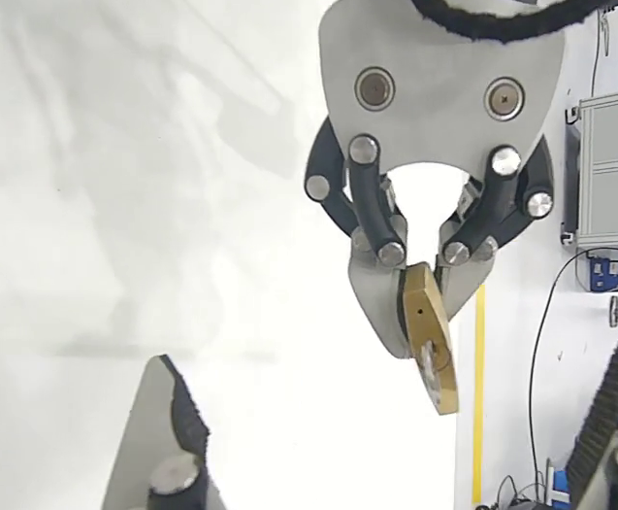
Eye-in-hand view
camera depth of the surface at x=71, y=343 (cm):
24
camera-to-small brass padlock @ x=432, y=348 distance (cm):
15
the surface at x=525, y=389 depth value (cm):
244
